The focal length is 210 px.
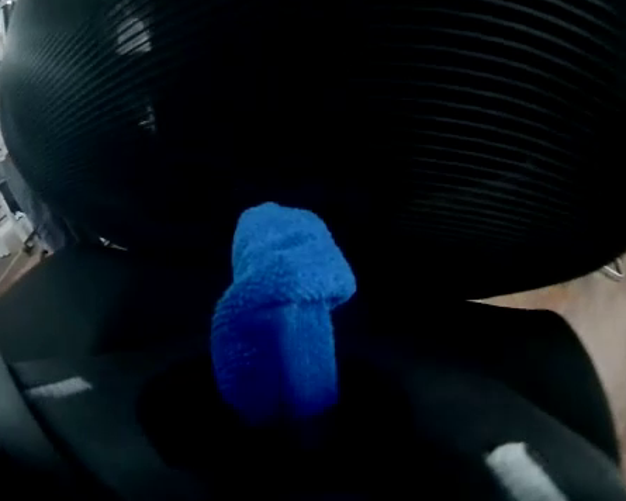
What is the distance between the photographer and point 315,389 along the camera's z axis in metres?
0.07

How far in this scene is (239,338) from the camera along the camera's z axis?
67 millimetres

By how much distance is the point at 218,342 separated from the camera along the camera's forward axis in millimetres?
67

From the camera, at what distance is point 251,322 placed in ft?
0.21

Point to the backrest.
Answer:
(393,47)
